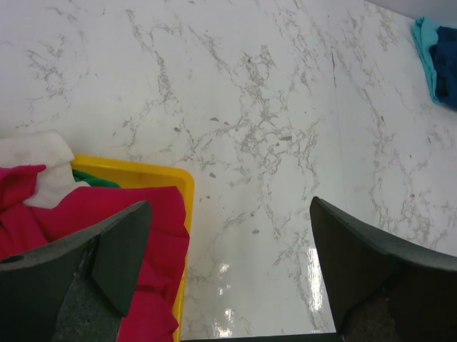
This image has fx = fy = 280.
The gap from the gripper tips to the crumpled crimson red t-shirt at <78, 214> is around 153mm.
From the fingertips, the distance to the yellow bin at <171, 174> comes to 198mm.
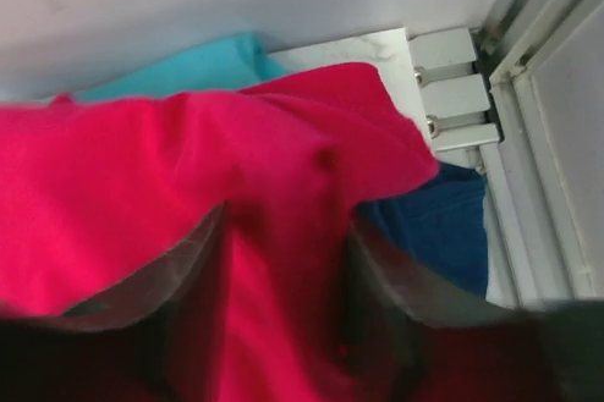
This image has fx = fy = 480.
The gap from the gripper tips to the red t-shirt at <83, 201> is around 76mm.
